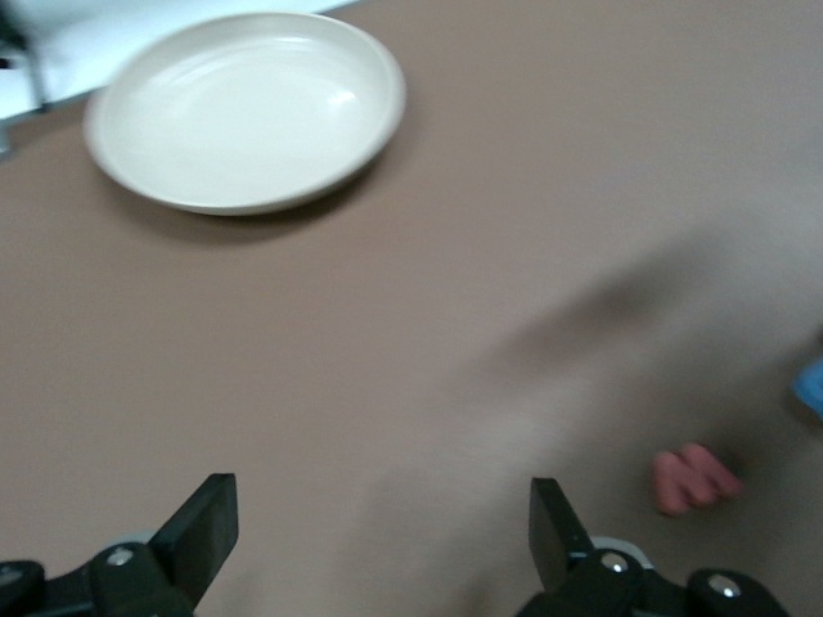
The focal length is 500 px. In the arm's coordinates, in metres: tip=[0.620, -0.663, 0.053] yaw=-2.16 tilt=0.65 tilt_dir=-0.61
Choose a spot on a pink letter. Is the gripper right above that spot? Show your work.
Pink letter: at (692, 478)
Going straight down, the gripper lands at: (391, 531)
Error right in the picture ~ 0.135 m
Error up in the picture ~ 0.019 m
Picture right, in the arm's axes = (cos(yaw), sin(yaw)) = (cos(-2.16), sin(-2.16)) = (-0.556, -0.831)
Picture up, in the arm's axes = (-sin(yaw), cos(yaw)) = (0.831, -0.556)
Move = error right * picture right + error up * picture up = 0.135 * (-0.556, -0.831) + 0.019 * (0.831, -0.556) = (-0.059, -0.123) m
New position = tip + move = (0.620, -0.663) + (-0.059, -0.123) = (0.561, -0.786) m
Distance to move = sqrt((-0.059)**2 + (-0.123)**2) = 0.136 m
Lined up (within 0.02 m)? 0.136 >= 0.02, so no
